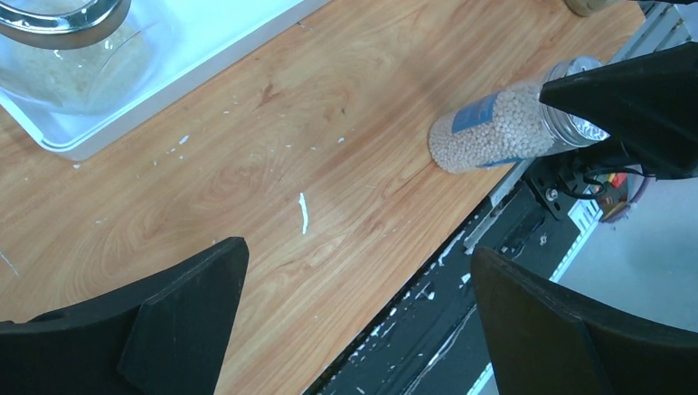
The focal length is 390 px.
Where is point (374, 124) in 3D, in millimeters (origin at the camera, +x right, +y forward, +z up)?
(24, 355, 66)

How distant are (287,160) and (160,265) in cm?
12.3

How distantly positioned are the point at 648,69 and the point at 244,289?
0.281 meters

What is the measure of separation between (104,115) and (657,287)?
2.098 feet

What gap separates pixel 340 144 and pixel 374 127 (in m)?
0.038

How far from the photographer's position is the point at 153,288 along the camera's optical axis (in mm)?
95

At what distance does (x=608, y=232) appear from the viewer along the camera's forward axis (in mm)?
465

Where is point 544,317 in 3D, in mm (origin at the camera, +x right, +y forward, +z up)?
(45, 87, -28)

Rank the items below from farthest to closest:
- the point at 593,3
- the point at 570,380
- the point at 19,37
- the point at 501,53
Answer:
the point at 593,3 > the point at 501,53 > the point at 19,37 > the point at 570,380

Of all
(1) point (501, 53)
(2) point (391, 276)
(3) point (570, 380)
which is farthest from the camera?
(1) point (501, 53)

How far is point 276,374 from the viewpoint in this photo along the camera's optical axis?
1.004ft

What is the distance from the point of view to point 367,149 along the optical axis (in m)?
0.351

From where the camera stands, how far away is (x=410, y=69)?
1.228ft

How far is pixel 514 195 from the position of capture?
1.361 ft

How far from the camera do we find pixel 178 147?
0.292 m

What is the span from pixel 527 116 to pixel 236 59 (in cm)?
22.2

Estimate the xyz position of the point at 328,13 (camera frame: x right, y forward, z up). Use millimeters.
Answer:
(-18, 346, 163)

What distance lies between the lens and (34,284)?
0.253 m

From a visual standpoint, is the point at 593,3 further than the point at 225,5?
Yes

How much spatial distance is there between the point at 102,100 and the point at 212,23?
106mm

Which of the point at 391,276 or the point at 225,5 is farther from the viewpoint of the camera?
the point at 391,276

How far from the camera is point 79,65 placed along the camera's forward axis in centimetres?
19.7

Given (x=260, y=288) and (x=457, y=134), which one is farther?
(x=457, y=134)
